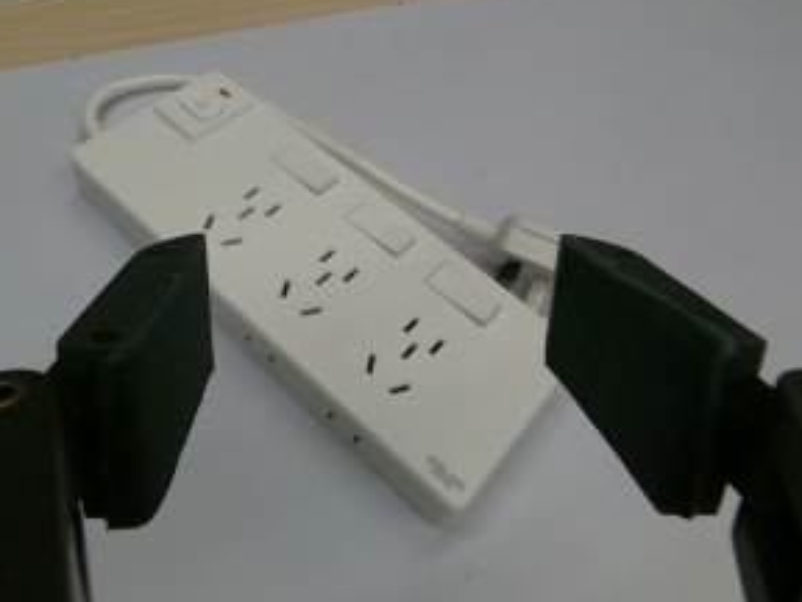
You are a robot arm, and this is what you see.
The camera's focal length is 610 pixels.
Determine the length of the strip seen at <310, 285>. Around 21.5 cm
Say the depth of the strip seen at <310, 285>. Around 24.0 cm
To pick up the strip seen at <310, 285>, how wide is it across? Around 9.1 cm
